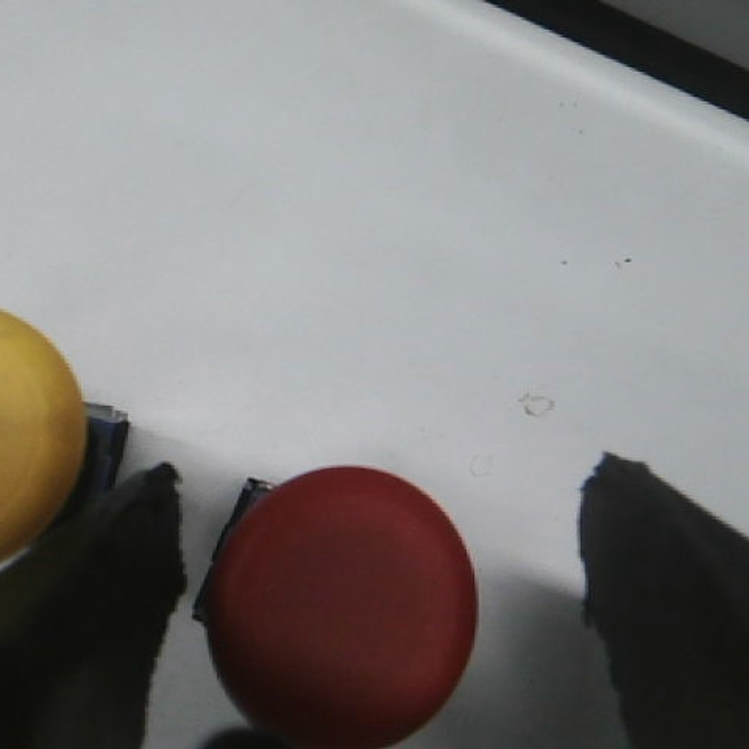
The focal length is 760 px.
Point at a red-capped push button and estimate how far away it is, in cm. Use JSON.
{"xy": [339, 601], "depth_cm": 10.6}
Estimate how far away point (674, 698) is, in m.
0.091
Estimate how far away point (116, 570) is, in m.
0.097
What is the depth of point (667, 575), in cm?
9.5
